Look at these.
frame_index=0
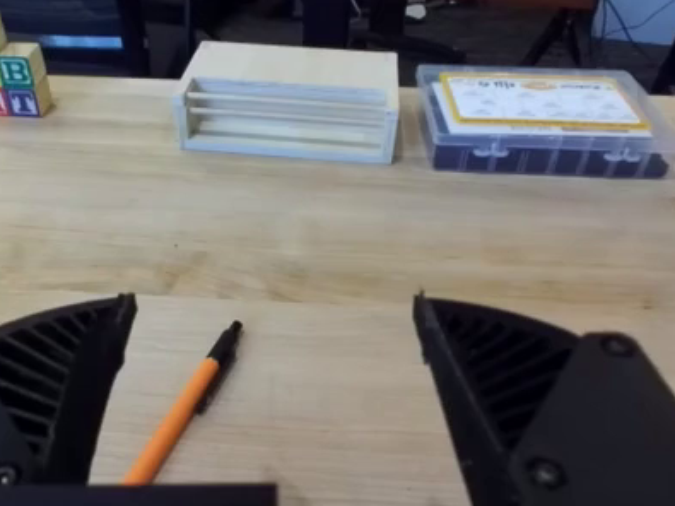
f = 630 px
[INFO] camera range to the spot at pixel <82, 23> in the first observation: 134.5 cm
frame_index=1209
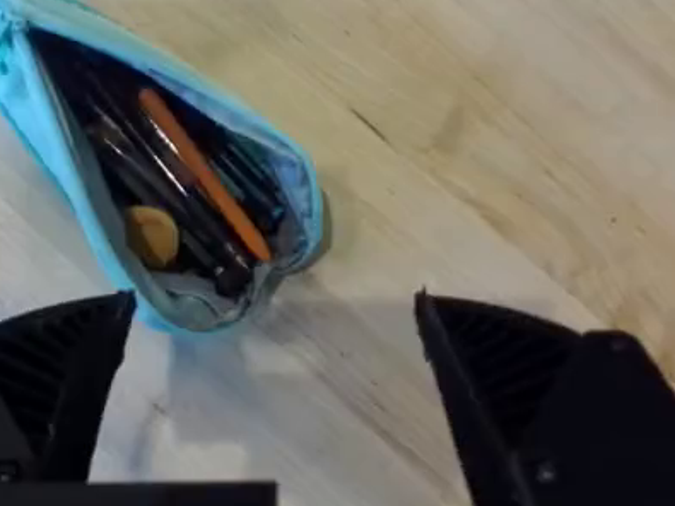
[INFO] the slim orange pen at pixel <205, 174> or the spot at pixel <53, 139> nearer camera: the spot at pixel <53, 139>
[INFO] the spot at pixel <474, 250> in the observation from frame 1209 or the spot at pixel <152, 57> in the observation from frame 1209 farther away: the spot at pixel <474, 250> in the observation from frame 1209
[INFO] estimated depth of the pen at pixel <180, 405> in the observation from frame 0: 32.4 cm
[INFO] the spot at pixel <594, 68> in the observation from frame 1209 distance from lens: 39.6 cm
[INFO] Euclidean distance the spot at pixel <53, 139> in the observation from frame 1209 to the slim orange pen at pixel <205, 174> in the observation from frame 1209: 8.4 cm
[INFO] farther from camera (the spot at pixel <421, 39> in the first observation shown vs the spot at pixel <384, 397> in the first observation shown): the spot at pixel <421, 39> in the first observation shown
